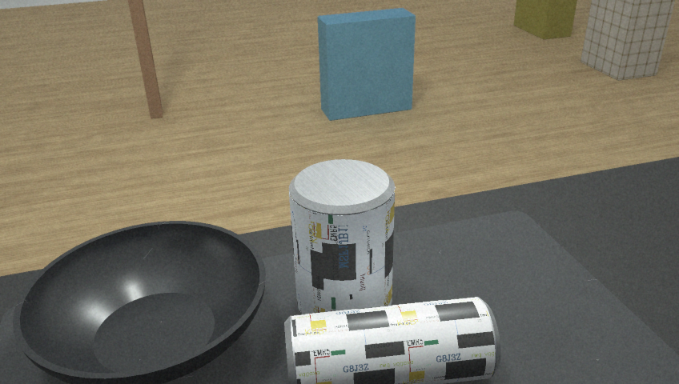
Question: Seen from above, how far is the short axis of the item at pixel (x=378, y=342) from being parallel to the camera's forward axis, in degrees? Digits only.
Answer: 7

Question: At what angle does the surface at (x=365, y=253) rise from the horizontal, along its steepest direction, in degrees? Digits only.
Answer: 90

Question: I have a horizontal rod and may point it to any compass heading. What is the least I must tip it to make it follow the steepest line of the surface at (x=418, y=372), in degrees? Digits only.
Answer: 85

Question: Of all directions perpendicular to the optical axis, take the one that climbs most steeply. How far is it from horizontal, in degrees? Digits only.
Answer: 60

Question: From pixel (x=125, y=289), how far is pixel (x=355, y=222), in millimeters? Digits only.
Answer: 203

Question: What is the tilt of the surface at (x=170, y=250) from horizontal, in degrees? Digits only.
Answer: 49

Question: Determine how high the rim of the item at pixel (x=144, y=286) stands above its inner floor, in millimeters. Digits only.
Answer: 41

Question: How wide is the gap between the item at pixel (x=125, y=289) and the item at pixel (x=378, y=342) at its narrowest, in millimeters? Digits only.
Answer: 21

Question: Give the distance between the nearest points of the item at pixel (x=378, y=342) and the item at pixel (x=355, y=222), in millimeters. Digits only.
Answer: 15

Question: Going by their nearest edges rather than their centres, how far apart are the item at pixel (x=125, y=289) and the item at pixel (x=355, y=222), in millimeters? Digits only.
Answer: 22

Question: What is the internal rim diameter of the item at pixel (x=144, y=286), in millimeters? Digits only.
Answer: 160

